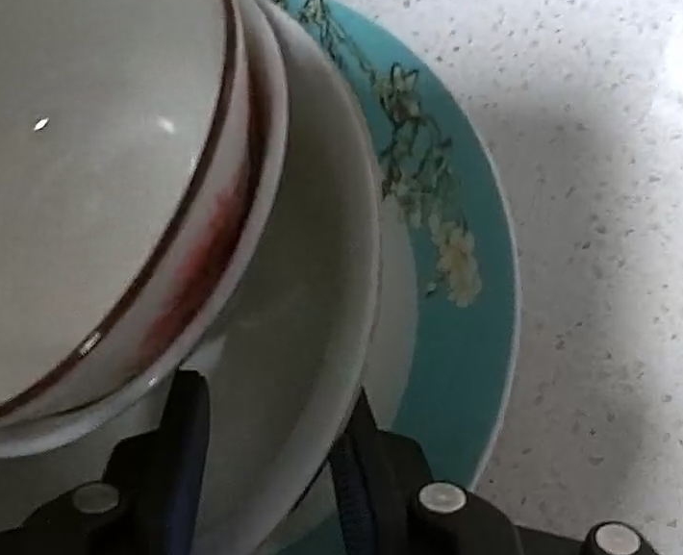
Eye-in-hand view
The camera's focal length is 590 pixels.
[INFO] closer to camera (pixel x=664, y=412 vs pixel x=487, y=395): pixel x=487, y=395
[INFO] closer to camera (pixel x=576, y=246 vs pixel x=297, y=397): pixel x=297, y=397
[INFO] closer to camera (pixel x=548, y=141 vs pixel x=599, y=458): pixel x=599, y=458
